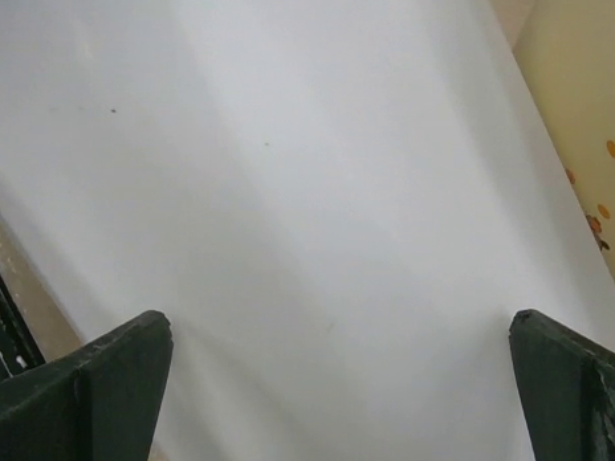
1. depth of the point at column 342, row 289
Report lengths in centimeters. Just the number.
15.3
2. What is the depth value of the point at column 497, row 459 in centimeters? Just the number.
15.4
3. From where this photo was taken, how far away is the point at column 590, row 301 in centimeters? Just the number.
17.6
4. Are the camera and the point at column 422, row 13 separated by more than 9 cm?
Yes
